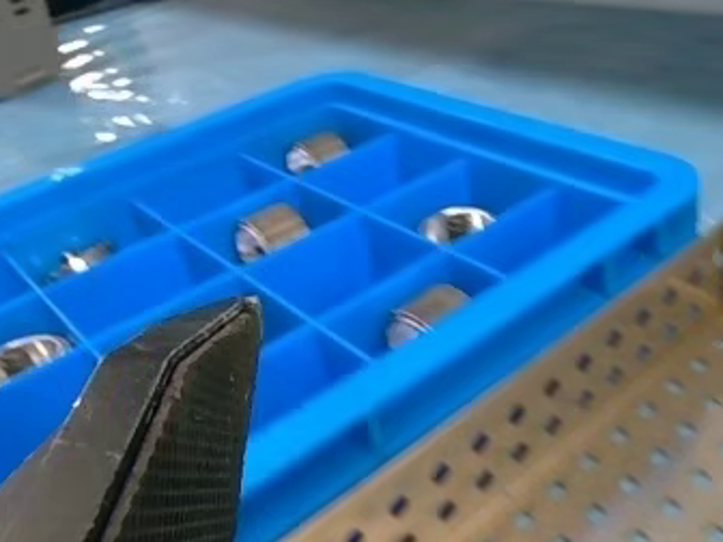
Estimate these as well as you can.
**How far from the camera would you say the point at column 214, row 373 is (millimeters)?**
87 millimeters

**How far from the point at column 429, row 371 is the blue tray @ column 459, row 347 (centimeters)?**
1 centimeter

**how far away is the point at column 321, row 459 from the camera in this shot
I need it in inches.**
8 inches

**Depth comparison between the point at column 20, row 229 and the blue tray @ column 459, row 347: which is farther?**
the point at column 20, row 229

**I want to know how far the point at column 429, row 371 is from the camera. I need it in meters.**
0.21 meters

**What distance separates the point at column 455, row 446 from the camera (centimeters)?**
22 centimeters

